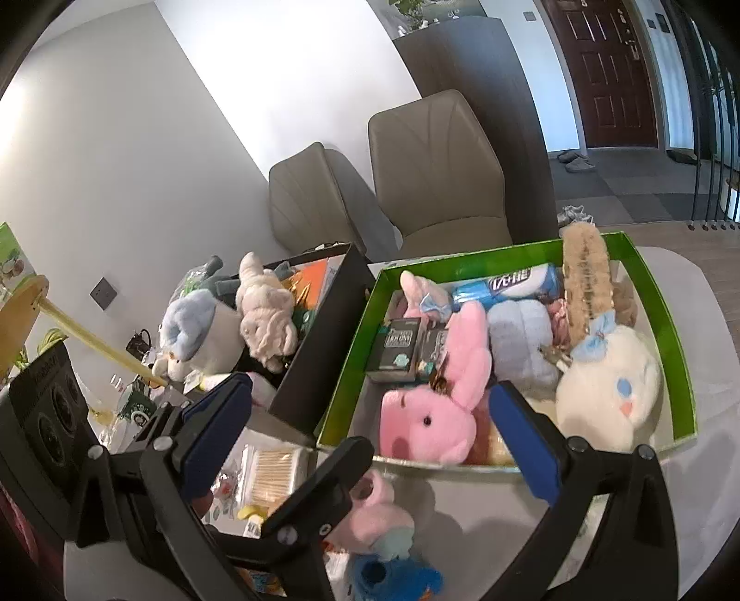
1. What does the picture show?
A robotic gripper reaches over a table with open boxes full of plush toys and other small items, with chairs and a door behind.
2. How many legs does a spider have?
Eight legs.
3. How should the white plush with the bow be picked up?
Gently squeeze its soft body.
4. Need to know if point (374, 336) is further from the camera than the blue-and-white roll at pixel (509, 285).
yes
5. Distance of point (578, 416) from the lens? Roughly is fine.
~5 inches
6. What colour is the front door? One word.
Brown
